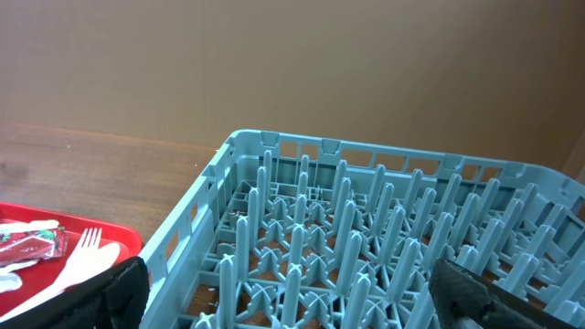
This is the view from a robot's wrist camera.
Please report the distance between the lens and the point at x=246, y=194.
approx. 458 millimeters

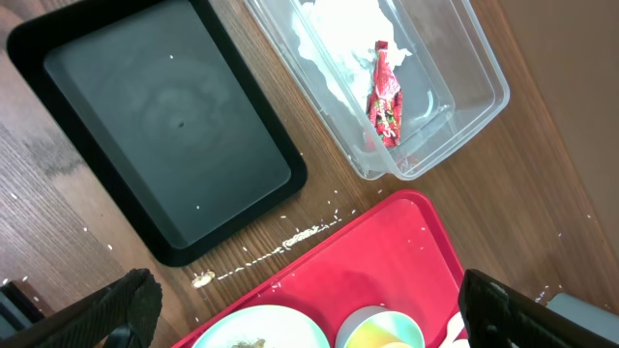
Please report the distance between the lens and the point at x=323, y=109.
approx. 407 millimeters

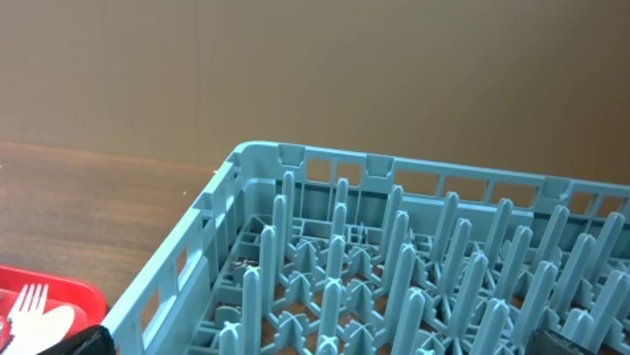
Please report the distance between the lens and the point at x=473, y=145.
approx. 585 millimeters

